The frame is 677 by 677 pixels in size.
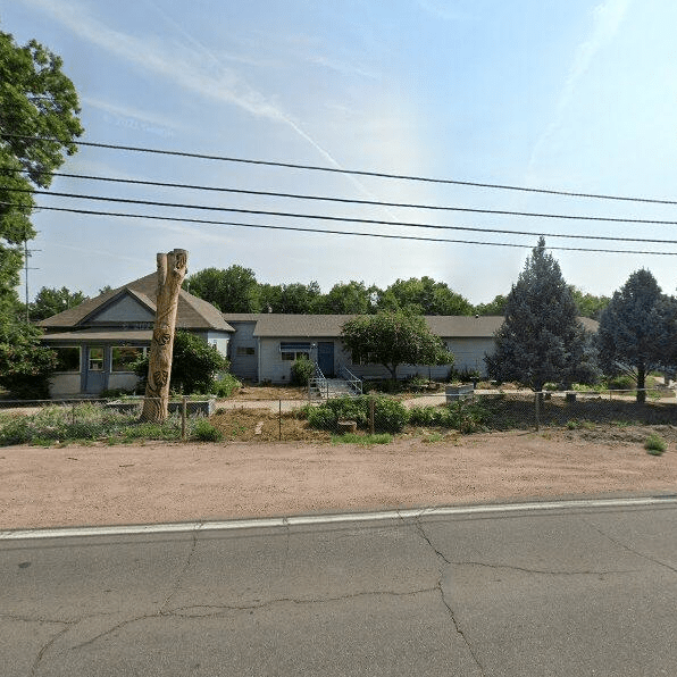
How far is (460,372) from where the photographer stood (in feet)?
90.6

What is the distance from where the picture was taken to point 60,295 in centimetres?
7946

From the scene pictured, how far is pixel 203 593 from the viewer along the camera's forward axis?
13.1 ft

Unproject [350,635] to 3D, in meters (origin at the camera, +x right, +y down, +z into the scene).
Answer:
(0.10, 2.52, 3.34)

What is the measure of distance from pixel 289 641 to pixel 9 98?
60.9 feet

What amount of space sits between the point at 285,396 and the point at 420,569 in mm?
16730

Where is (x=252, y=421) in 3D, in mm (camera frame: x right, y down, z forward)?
(-2979, 2918, 13803)

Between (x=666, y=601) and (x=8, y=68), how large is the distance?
71.2 feet

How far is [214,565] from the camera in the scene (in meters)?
4.55

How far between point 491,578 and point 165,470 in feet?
22.0

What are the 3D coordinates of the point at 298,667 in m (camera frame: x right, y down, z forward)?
(-0.30, 2.48, 2.98)

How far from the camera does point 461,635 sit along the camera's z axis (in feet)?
10.9

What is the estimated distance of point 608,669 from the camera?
2.93m

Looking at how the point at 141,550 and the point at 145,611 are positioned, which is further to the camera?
the point at 141,550

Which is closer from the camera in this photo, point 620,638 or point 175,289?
point 620,638

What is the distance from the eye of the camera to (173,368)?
702 inches

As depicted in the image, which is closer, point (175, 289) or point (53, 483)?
point (53, 483)

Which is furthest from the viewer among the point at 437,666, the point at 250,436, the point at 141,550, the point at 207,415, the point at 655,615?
the point at 207,415

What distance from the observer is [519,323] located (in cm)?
1659

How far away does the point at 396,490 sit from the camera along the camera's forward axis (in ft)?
23.6

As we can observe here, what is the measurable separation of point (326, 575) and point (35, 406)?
1941cm

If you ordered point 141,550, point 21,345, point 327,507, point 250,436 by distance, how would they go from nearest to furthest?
point 141,550
point 327,507
point 250,436
point 21,345

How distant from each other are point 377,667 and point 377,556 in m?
1.79
